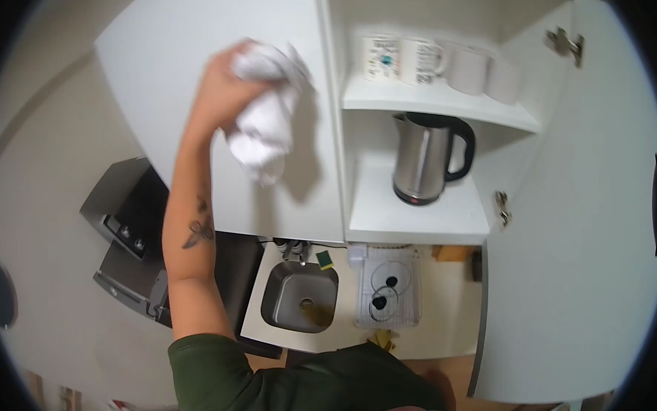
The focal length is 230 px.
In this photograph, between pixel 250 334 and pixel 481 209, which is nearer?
pixel 481 209

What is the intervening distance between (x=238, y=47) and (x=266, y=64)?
0.039m

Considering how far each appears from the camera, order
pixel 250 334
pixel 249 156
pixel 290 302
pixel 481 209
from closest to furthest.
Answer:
1. pixel 249 156
2. pixel 481 209
3. pixel 250 334
4. pixel 290 302

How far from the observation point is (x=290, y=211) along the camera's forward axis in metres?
0.539

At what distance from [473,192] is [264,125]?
63.5cm

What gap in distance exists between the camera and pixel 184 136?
0.197 m

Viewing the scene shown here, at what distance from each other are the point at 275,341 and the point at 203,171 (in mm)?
1004

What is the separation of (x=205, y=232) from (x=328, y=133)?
9.65 inches

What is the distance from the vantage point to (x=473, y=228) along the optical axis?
0.578 metres

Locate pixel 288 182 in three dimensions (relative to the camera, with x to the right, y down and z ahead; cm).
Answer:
(-8.2, -4.6, 46.1)

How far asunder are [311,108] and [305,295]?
1162mm

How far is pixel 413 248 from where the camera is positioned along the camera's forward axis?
1.083m

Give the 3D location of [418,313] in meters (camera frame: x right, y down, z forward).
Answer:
(0.432, 0.513, 0.935)

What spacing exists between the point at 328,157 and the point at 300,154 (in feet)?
0.165

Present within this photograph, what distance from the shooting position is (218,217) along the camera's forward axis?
0.624 meters

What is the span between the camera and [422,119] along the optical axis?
0.477 metres

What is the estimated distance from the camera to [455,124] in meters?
0.450

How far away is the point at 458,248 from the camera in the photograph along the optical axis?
101.9 centimetres

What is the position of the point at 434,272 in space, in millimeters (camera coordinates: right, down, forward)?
(552, 347, 1054)

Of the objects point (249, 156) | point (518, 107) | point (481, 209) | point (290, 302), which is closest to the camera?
point (249, 156)

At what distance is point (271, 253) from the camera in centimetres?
120.4

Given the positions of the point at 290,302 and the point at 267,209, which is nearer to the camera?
the point at 267,209
